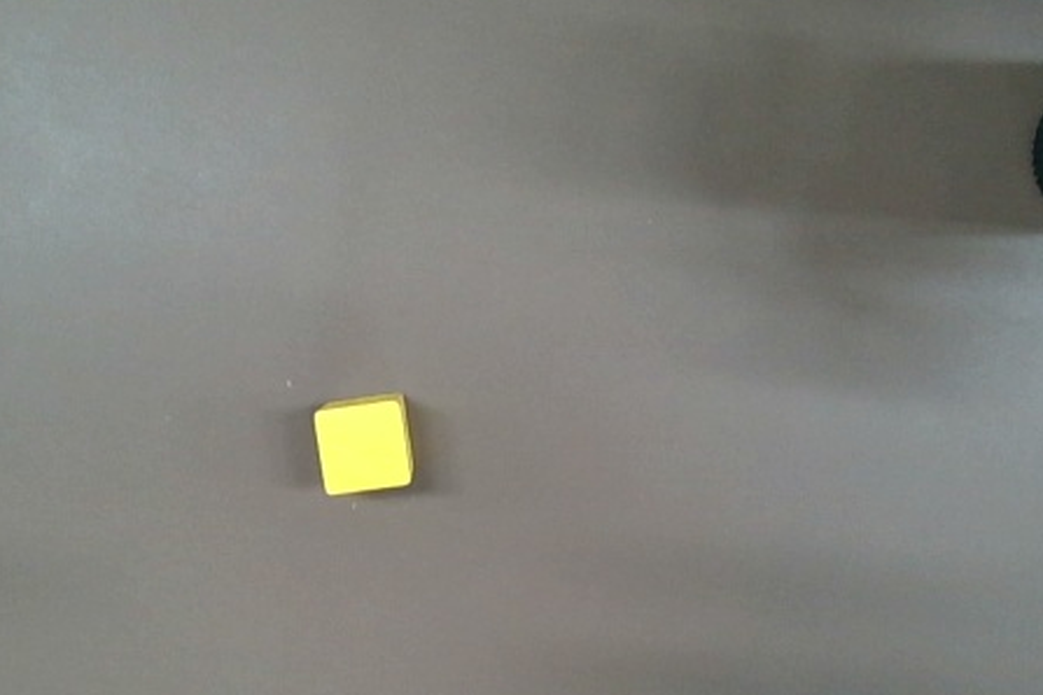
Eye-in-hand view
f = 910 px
Tell me the width of the block in the real world.
a. 5.4 cm b. 37.1 cm c. 19.5 cm d. 10.3 cm
a. 5.4 cm
